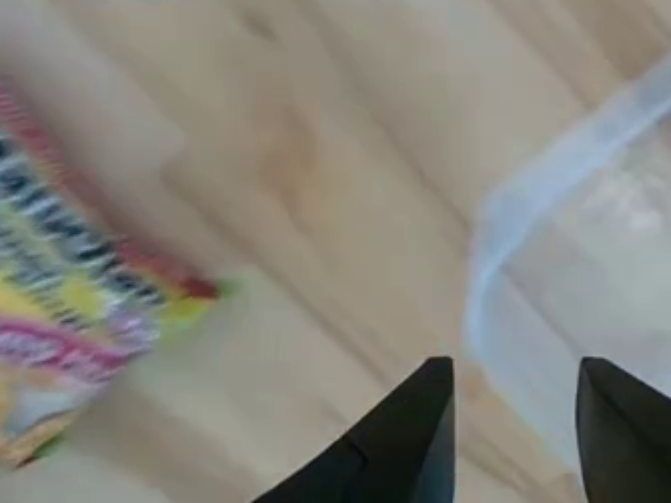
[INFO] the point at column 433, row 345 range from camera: 276 millimetres.
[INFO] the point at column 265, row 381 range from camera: 283 millimetres.
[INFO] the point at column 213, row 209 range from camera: 259 millimetres.
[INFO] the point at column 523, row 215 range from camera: 249 millimetres.
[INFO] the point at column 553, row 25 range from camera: 224 millimetres.
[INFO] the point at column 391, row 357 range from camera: 278 millimetres.
